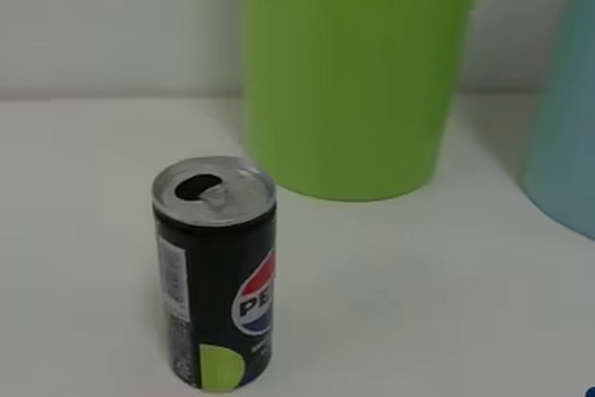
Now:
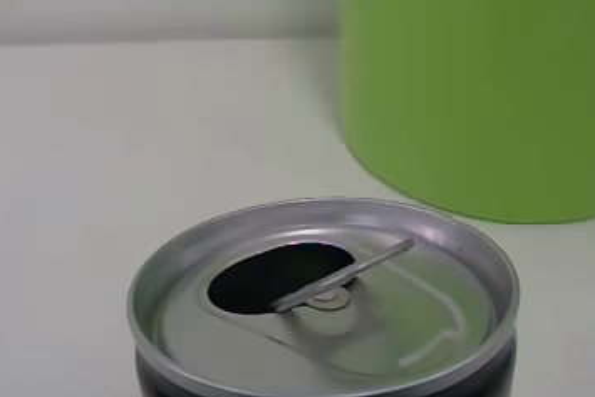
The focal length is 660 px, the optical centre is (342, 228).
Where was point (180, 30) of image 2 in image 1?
[135, 89]
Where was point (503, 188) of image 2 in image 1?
[339, 178]
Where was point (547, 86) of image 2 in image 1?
[355, 121]
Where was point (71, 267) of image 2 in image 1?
[90, 225]
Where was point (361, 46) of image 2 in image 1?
[257, 100]
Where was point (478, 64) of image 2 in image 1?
[319, 109]
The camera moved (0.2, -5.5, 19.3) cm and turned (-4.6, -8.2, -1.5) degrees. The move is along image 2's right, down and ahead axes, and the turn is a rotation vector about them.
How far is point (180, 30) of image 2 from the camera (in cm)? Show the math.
In image 1: (135, 89)
Lens distortion: small
With the camera's turn undone = (135, 89) rotated by (4.6, 8.2, 1.5) degrees = (236, 34)
Parallax in x = 236 − 180 = 56 px
Pixels from centre = 236 − 342 = -106 px
Depth = (focal length × move right − pixels from centre × move ahead) ÷ parallax = (660 × 0.2 − (-106) × 19.3) ÷ 56 = (132 − (-2045.8)) ÷ 56 = 2177.8 ÷ 56 = 38.9 cm
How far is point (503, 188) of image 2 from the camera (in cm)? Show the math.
In image 1: (339, 178)
Lens distortion: small
With the camera's turn undone = (339, 178) rotated by (4.6, 8.2, 1.5) degrees = (437, 125)
Parallax in x = 437 − 503 = -66 px
Pixels from centre = 437 − 342 = 95 px
Depth = (focal length × move right − pixels from centre × move ahead) ÷ parallax = (660 × 0.2 − 95 × 19.3) ÷ (-66) = (132 − 1833.5) ÷ (-66) = -1701.5 ÷ (-66) = 25.8 cm
